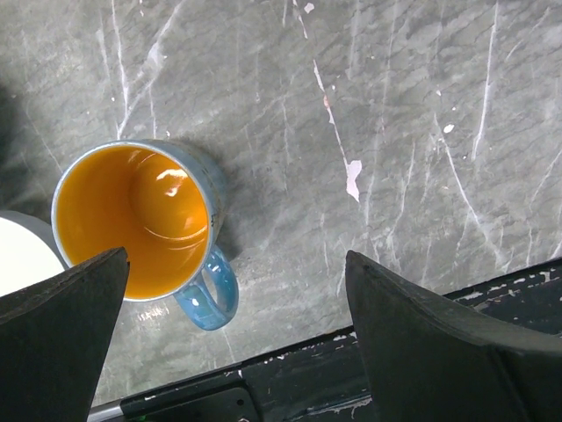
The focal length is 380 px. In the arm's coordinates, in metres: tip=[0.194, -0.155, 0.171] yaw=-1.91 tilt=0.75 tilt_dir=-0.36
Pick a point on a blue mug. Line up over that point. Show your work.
Blue mug: at (140, 195)
Spot straight below the gripper: (239, 207)
Error right in the image ≈ -0.077 m
Error up in the image ≈ 0.009 m
Image right, in the arm's axes = (cos(yaw), sin(yaw)) = (cos(-1.91), sin(-1.91)) = (-0.333, -0.943)
Image up, in the arm's axes = (-sin(yaw), cos(yaw)) = (0.943, -0.333)
Move = error right * image right + error up * image up = -0.077 * (-0.333, -0.943) + 0.009 * (0.943, -0.333) = (0.034, 0.070) m
New position = tip + move = (0.194, -0.155) + (0.034, 0.070) = (0.228, -0.085) m
Distance to move = sqrt(0.034^2 + 0.070^2) = 0.078 m
Lined up before moving (within 0.02 m)? 0.078 >= 0.02, so no
